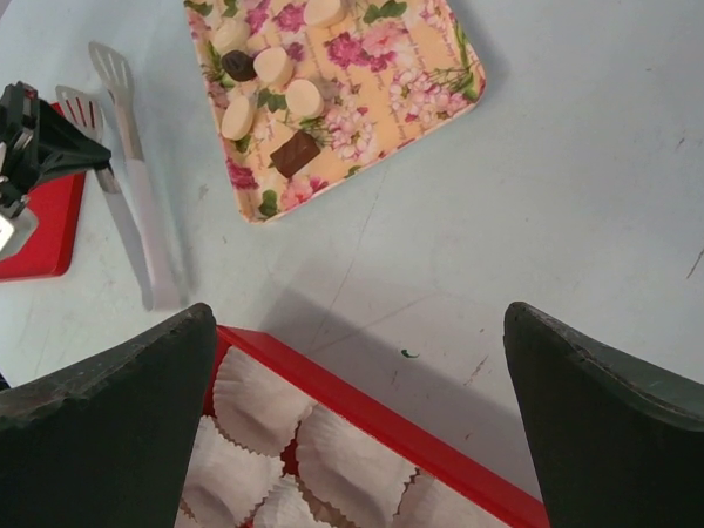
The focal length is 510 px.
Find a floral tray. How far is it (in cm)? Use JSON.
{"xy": [441, 81], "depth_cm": 37.3}
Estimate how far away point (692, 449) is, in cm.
6.3
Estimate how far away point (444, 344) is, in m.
0.329
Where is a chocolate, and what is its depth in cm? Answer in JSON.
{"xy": [271, 66], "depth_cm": 42.2}
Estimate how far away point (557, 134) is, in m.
0.331
